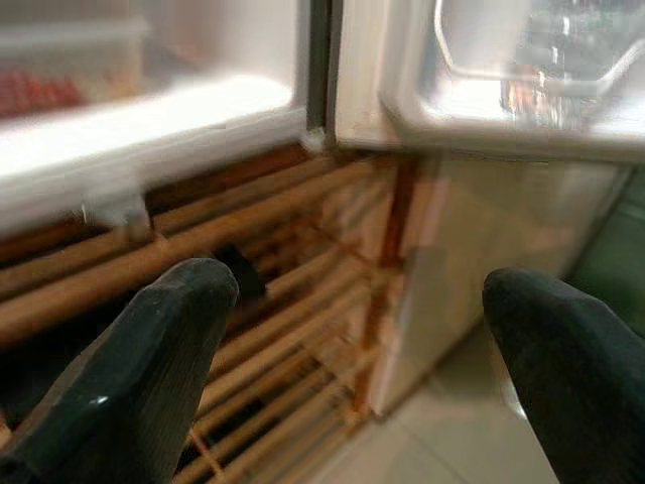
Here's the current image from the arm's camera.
Q: camera to pixel (223, 321) distance pls
A: 0.097 m.
Q: Tell me how far into the scene pixel (495, 334) sits, measured from the camera.
A: 0.099 m.
Q: Estimate the depth separation of pixel (58, 56) relative to pixel (603, 334).
A: 0.246 m.
Q: Give me the depth of pixel (417, 442).
A: 0.870 m.
Q: which of pixel (390, 30) and pixel (514, 355) does the camera see from farther away
A: Pixel (390, 30).
